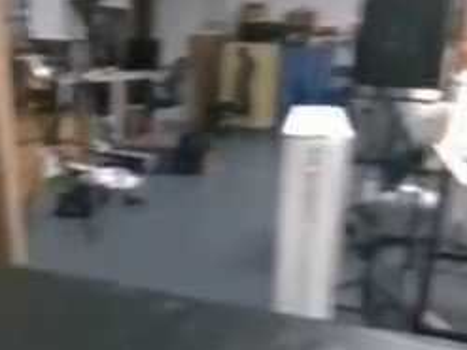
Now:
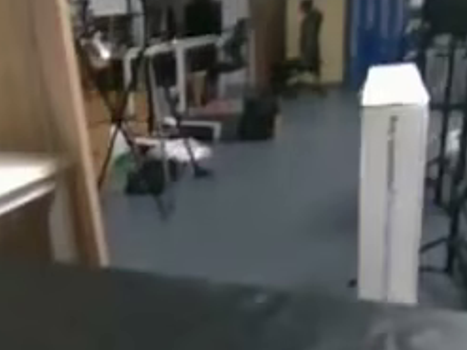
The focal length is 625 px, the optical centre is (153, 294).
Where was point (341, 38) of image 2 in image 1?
[272, 87]
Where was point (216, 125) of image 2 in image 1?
[148, 157]
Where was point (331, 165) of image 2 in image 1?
[256, 205]
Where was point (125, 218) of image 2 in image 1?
[52, 239]
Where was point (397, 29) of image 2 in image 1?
[323, 84]
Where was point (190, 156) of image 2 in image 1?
[120, 183]
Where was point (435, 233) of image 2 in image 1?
[351, 274]
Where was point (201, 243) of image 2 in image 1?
[124, 269]
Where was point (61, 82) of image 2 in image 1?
out of view
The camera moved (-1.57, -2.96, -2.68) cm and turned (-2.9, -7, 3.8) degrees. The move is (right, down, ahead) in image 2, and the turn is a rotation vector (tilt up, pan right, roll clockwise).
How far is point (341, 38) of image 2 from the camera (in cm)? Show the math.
In image 1: (272, 87)
Lens distortion: small
Corrected for the turn = (272, 87) rotated by (2.9, 7, -3.8) degrees = (340, 34)
Parallax in y = 34 - 38 = -4 px, too small to triangulate
Depth: about 615.4 cm
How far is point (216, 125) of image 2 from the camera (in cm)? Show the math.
In image 1: (148, 157)
Lens distortion: small
Corrected for the turn = (148, 157) rotated by (2.9, 7, -3.8) degrees = (215, 121)
Parallax in y = 121 - 125 = -4 px, too small to triangulate
Depth: about 523.3 cm
